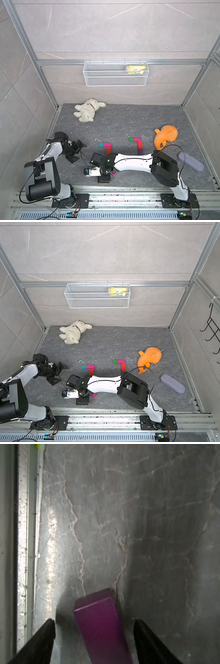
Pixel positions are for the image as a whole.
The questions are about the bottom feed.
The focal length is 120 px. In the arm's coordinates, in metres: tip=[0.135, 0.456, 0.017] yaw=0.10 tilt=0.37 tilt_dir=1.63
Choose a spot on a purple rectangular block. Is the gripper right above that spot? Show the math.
Purple rectangular block: pixel (101, 626)
Where the gripper would land: (98, 624)
Error right in the image ~ 0.002 m
Error up in the image ~ 0.005 m
Image right, in the arm's axes = (cos(yaw), sin(yaw)) = (cos(0.10), sin(0.10)) = (0.995, 0.100)
Image up, in the arm's axes = (-sin(yaw), cos(yaw)) = (-0.100, 0.995)
Move = error right * image right + error up * image up = 0.002 * (0.995, 0.100) + 0.005 * (-0.100, 0.995) = (0.001, 0.005) m
Target = tip + move = (0.135, 0.456) + (0.001, 0.005) = (0.136, 0.461) m
Length of the move = sqrt(0.001**2 + 0.005**2) = 0.005 m
Lined up (within 0.02 m)? 0.005 < 0.02, so yes
